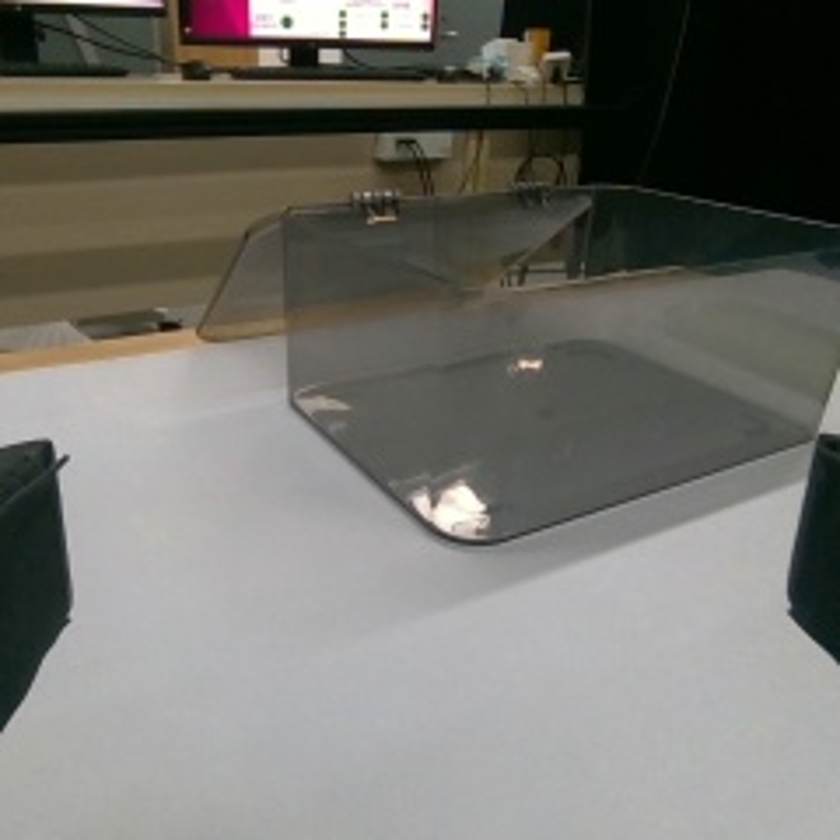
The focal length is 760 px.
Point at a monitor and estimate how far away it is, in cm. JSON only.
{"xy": [313, 33], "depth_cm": 174.3}
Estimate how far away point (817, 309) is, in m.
0.320
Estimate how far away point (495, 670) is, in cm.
22.3
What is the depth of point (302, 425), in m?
0.373
